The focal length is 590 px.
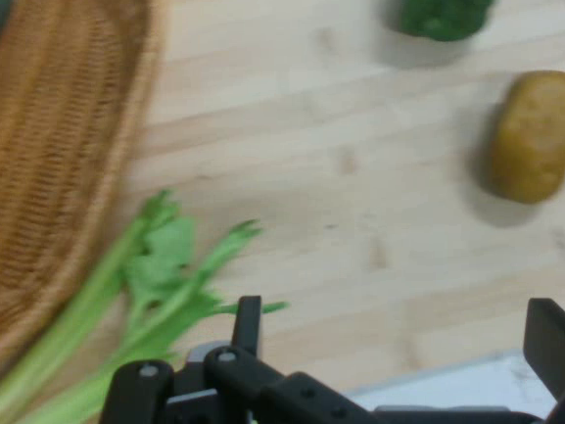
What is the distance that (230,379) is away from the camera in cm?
12.3

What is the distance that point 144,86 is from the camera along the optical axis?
1.197ft

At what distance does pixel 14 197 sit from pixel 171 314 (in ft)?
0.497

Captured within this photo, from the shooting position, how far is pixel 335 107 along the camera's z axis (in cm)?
43.6

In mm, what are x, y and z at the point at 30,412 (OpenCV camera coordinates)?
(-156, 125, 375)

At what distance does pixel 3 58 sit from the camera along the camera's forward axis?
1.455ft

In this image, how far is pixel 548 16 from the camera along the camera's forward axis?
454 mm

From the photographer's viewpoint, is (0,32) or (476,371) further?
(0,32)

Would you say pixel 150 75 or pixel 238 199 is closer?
pixel 150 75

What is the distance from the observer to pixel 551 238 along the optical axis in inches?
16.09

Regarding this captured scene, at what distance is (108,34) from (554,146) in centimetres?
32.5

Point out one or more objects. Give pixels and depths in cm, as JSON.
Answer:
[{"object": "celery", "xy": [155, 286], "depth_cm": 39.4}, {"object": "brown potato", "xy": [535, 134], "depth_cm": 37.7}, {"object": "basket", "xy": [57, 167], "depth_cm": 42.1}, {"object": "green bell pepper", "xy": [448, 2], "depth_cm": 40.2}, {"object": "board", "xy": [370, 167], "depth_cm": 42.3}]

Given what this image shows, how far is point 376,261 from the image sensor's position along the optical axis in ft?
1.330

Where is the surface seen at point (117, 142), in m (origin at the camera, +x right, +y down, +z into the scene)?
(-0.097, -0.041, 0.351)

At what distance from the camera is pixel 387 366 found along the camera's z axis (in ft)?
1.272

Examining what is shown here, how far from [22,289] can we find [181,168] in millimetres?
132
